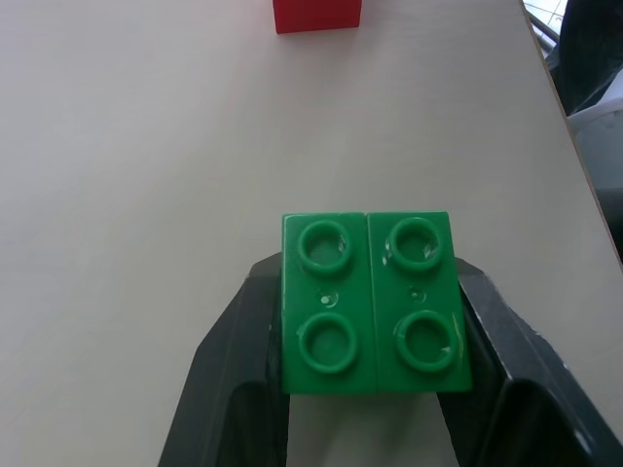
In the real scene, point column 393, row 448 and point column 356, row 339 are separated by 3 cm, point to point.
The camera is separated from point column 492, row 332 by 6 cm.
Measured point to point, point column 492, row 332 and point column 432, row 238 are 2 cm apart.
